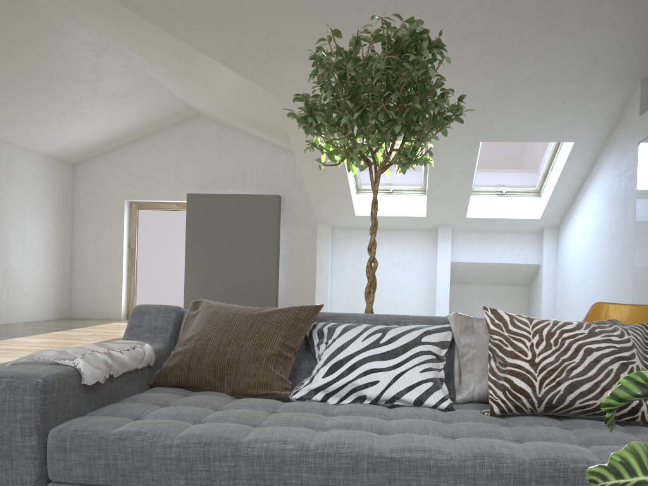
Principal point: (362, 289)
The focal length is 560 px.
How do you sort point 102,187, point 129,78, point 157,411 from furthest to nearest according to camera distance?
point 102,187 → point 129,78 → point 157,411

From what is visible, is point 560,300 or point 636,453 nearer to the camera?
point 636,453

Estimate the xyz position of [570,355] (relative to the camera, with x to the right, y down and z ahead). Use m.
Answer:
(0.63, 0.20, 1.72)

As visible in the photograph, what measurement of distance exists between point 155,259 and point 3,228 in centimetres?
243

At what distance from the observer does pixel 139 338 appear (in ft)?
7.23

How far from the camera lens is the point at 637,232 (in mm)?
5392

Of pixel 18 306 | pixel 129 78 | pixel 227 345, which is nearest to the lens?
pixel 227 345

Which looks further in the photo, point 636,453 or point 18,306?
point 18,306

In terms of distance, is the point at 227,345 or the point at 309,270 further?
the point at 309,270

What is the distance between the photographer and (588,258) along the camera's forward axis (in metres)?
6.86

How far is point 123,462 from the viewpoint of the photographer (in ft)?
4.69

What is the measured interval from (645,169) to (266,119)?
474 cm

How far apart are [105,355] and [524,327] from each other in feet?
4.33

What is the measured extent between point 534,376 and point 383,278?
278 inches

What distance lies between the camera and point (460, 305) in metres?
9.47

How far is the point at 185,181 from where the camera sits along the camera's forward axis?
994 cm

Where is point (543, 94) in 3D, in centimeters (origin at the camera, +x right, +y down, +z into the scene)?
(183, -198, 571)

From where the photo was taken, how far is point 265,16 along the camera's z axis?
5.01 metres

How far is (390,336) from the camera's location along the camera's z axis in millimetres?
1951

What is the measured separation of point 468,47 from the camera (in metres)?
5.20

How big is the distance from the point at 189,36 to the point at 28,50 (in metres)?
2.66

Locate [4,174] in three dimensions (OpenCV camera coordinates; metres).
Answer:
(-5.41, -1.74, 8.48)

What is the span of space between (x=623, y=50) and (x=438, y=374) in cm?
457
